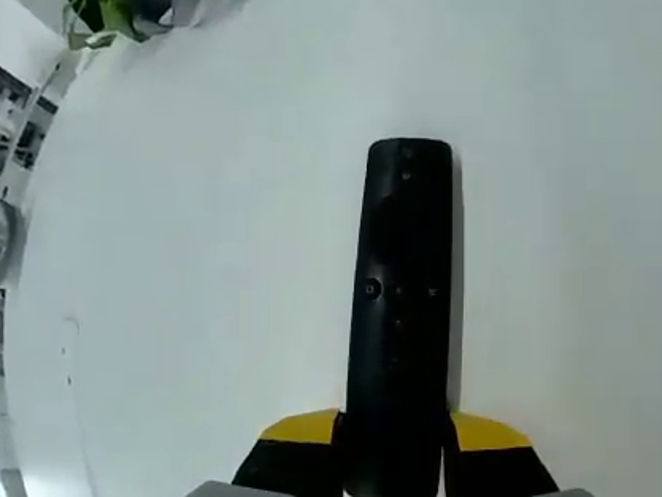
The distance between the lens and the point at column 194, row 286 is 189 mm.
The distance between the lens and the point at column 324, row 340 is 150 mm.
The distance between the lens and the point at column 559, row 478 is 96 mm.
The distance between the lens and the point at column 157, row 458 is 186 mm.
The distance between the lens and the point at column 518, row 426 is 110 mm.
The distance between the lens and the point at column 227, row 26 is 238 mm.
